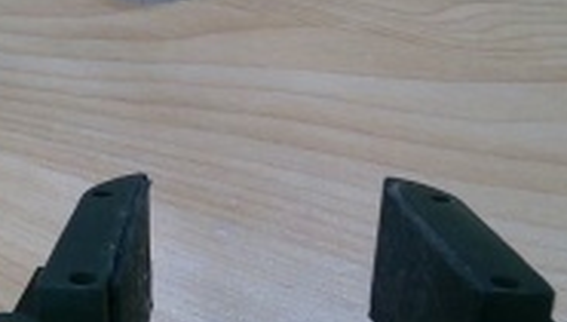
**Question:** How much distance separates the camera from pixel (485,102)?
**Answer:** That's 19.3 centimetres.

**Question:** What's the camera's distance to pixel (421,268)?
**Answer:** Roughly 9.0 centimetres.

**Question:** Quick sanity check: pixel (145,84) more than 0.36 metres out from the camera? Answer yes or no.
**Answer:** no

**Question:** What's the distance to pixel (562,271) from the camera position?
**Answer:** Its depth is about 15.4 centimetres.

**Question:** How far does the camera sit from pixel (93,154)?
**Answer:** Maybe 18.9 centimetres.

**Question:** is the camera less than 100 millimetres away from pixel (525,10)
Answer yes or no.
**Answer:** no

